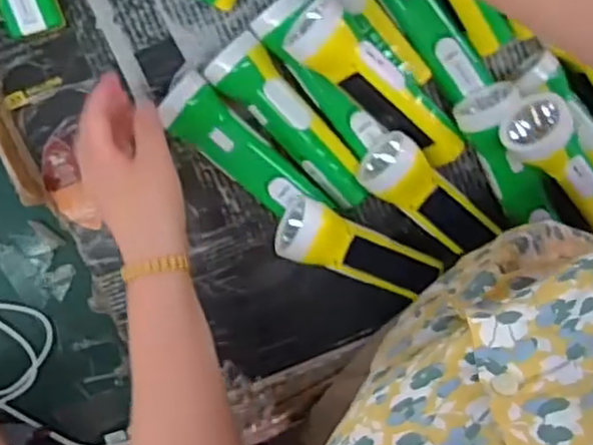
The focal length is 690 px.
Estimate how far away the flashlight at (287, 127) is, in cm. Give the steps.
Edges: (221, 49), (366, 195)
Real span ≈ 17.6 cm
Span in pixels = sqrt((366 - 221)^2 + (195 - 49)^2) = 206 px
Depth = focal length * real span / span in pixels = 690 * 17.6 / 206 = 59.0 cm
